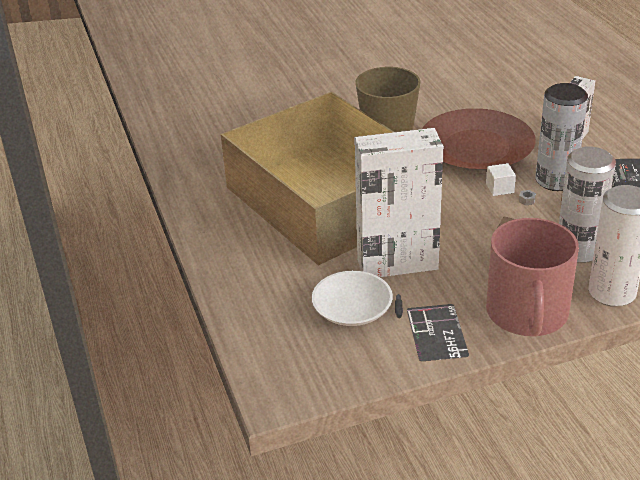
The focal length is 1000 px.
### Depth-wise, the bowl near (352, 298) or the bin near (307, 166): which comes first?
The bowl

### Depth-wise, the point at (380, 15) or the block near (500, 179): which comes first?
The block near (500, 179)

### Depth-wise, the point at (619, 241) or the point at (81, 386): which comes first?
The point at (81, 386)

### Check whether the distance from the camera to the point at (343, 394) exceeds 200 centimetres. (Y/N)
N

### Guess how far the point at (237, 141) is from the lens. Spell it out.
One hundred thirty-one centimetres

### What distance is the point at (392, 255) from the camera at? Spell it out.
One hundred sixteen centimetres

